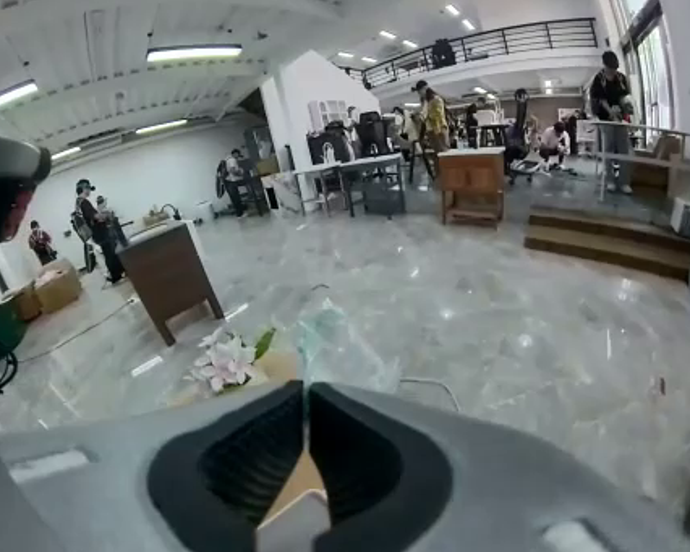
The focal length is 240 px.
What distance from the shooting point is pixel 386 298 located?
5.454ft

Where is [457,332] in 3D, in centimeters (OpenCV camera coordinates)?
(60.4, 30.3, 127.7)

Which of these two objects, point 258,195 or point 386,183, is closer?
point 386,183

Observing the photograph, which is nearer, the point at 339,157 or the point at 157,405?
the point at 157,405

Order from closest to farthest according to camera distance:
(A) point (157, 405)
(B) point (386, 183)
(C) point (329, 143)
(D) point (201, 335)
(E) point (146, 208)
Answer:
(A) point (157, 405), (D) point (201, 335), (B) point (386, 183), (C) point (329, 143), (E) point (146, 208)

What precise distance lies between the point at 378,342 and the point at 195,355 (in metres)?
1.144

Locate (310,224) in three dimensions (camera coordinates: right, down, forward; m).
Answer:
(-0.515, -0.784, 3.605)

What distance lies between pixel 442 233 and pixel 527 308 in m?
1.298

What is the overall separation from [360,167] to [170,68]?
3296 millimetres

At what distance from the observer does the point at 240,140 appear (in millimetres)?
5334

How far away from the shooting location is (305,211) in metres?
4.327

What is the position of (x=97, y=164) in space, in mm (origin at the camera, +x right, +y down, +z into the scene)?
(-5510, -2529, 3518)

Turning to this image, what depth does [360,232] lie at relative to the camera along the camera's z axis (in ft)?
9.498

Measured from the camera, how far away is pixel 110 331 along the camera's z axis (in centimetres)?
166.1

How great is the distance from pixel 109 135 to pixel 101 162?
2.326 ft

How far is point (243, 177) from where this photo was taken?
4880mm

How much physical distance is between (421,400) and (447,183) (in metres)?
2.197

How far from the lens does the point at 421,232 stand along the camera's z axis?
2586mm

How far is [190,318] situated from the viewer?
174.5 centimetres

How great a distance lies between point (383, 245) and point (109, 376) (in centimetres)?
259.2

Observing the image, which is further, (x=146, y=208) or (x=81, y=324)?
(x=146, y=208)

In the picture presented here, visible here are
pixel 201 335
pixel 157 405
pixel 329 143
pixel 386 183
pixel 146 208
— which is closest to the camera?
pixel 157 405

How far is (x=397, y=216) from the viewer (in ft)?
10.605
